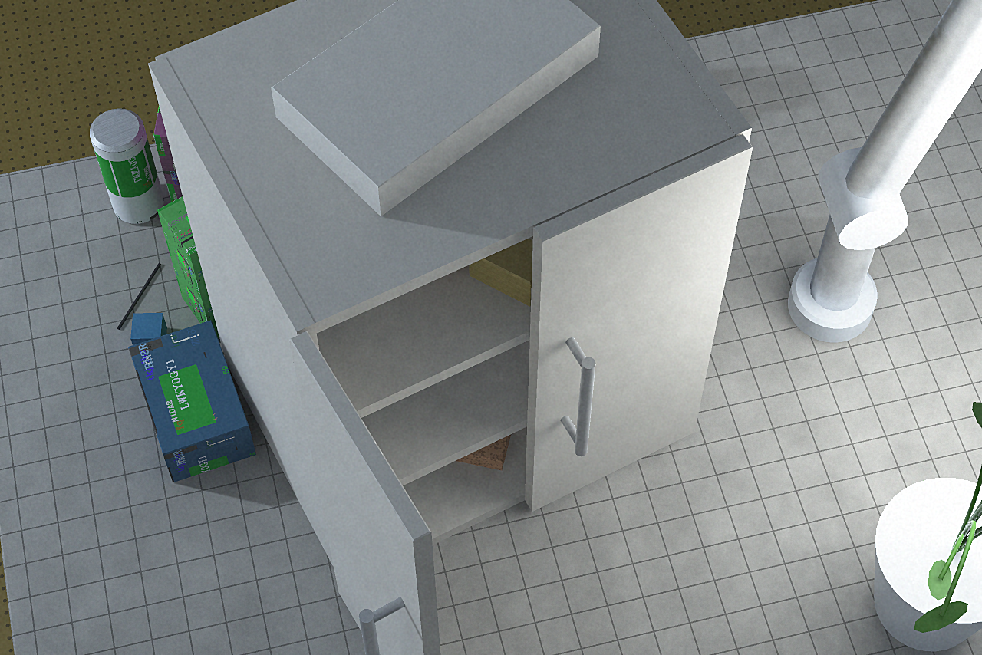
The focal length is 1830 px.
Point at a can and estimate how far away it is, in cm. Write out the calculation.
Pixel: (126, 166)
Opposite edges: (102, 174), (152, 158)
Size in the image = sqrt((152 - 102)^2 + (174 - 158)^2) = 52 px
Physical size: about 5.2 cm
Depth = focal length * physical size / size in the image = 1830 * 5.2 / 52 = 183.0 cm
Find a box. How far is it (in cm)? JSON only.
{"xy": [429, 87], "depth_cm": 134.5}
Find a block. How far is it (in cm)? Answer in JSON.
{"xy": [147, 327], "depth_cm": 179.7}
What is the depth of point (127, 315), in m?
1.835
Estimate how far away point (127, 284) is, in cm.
185.6
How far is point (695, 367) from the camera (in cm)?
164.2
